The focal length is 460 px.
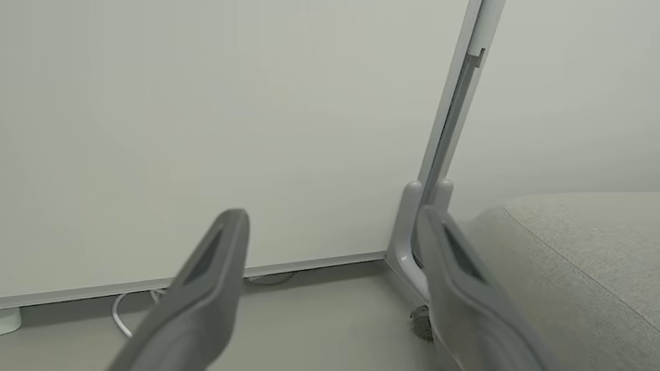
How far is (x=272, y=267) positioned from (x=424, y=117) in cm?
38.6

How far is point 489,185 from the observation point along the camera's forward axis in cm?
96.3

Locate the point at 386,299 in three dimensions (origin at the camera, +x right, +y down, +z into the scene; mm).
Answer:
(117, 232, 918)

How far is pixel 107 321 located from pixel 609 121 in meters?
1.093

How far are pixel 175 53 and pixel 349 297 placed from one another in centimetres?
55.6

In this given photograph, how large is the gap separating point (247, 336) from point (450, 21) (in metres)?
0.622

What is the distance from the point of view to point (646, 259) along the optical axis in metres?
0.485

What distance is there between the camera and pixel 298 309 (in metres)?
0.848

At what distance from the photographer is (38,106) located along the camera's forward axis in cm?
56.3

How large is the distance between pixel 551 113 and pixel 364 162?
428 mm

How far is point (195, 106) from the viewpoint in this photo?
0.638 m

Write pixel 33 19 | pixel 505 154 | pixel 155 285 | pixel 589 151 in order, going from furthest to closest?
pixel 589 151, pixel 505 154, pixel 155 285, pixel 33 19

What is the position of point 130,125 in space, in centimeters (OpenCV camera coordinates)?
(-26.6, -8.0, 61.6)

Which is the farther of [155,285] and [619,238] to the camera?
[155,285]

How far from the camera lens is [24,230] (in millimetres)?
624

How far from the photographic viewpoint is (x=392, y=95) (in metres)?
0.759

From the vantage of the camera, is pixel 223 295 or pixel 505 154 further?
pixel 505 154

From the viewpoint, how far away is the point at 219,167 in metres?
0.695

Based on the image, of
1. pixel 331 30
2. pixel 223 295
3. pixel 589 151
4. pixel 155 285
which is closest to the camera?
pixel 223 295

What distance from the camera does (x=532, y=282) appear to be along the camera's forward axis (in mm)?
522

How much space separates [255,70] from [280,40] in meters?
0.055

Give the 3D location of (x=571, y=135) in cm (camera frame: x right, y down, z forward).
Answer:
(53.5, -11.0, 97.7)
